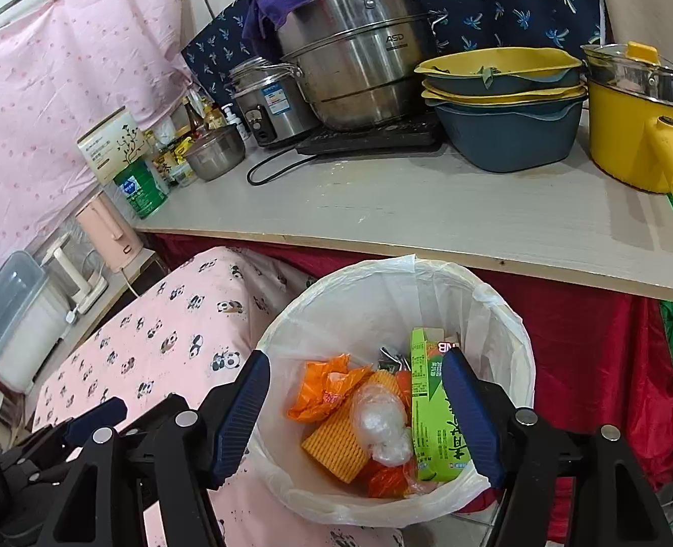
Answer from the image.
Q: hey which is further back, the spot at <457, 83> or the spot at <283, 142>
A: the spot at <283, 142>
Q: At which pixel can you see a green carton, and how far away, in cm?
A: <431, 417>, 26 centimetres
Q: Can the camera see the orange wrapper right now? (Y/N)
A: Y
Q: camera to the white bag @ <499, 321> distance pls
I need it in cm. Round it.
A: 23 centimetres
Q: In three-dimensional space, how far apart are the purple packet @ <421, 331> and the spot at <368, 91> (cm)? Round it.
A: no purple packet in this image
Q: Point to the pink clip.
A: can't see any pink clip
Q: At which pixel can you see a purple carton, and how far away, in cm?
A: no purple carton in this image
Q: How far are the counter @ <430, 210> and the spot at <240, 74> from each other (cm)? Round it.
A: 64 centimetres
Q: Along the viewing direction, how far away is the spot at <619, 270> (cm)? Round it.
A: 19 centimetres
